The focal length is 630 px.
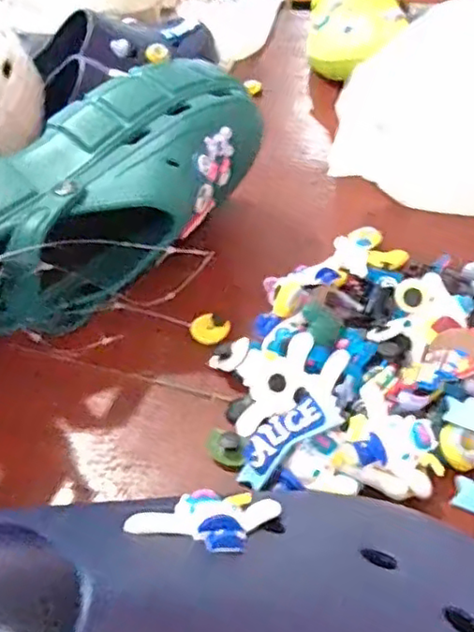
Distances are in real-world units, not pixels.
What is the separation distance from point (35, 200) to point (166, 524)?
0.222 m

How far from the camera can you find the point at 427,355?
349 millimetres

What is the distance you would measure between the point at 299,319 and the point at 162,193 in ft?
0.382

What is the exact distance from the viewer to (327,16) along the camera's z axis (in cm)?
69.0

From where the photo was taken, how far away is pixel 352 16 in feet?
2.199

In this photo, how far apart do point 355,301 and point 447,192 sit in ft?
0.485

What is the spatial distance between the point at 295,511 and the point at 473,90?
1.170 ft

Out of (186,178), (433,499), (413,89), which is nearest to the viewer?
(433,499)

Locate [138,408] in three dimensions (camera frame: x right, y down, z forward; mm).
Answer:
(-58, 55, 376)

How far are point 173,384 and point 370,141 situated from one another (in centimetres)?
24.7

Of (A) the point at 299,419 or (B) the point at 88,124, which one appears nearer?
(A) the point at 299,419

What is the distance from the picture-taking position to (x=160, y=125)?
0.413 metres

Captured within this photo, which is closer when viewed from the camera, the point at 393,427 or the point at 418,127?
the point at 393,427

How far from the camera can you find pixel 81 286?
1.430ft

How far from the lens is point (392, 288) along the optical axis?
39.5 cm

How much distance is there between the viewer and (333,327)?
1.275ft

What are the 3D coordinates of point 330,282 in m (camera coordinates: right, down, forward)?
(0.060, -0.022, 0.410)

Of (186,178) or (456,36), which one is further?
(456,36)

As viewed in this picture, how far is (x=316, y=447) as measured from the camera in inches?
12.64

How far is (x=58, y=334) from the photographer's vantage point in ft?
1.366

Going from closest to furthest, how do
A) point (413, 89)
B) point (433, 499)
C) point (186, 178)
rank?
point (433, 499)
point (186, 178)
point (413, 89)

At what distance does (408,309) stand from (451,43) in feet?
0.768

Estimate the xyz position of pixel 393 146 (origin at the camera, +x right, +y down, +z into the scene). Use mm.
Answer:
(121, -131, 486)
